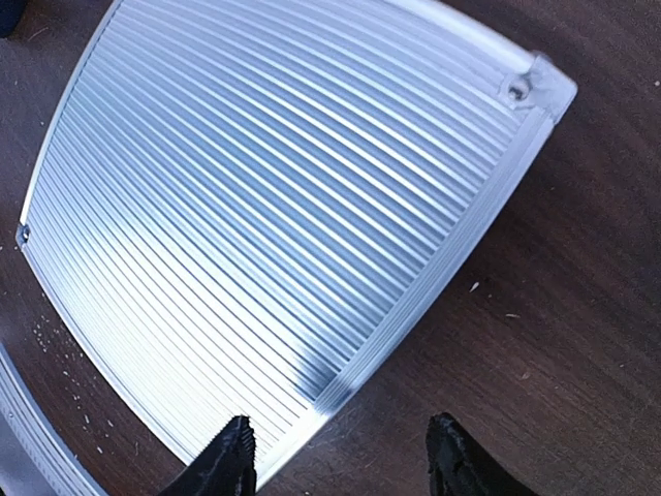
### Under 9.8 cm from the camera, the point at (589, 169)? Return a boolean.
False

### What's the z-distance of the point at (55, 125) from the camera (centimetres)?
14.0 cm

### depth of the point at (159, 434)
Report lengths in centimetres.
12.7 cm

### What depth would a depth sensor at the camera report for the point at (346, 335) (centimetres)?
10.4 cm

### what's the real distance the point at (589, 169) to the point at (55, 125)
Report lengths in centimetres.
27.3 cm

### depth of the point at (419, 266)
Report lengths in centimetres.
9.9 cm

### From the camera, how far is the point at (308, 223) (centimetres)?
10.6 cm

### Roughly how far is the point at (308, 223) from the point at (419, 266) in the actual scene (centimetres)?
3.6 cm

